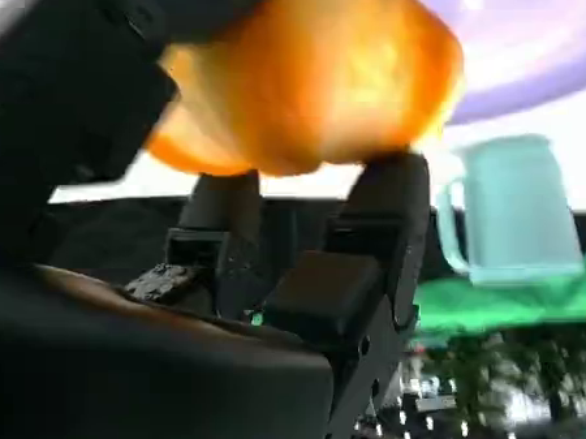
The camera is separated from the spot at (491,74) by 9.3 inches.
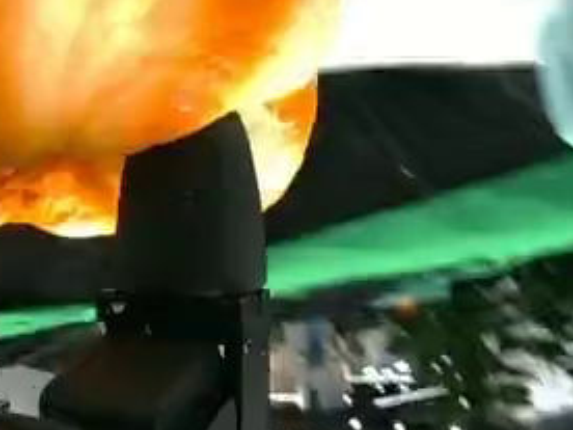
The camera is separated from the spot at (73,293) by 27.5 inches.
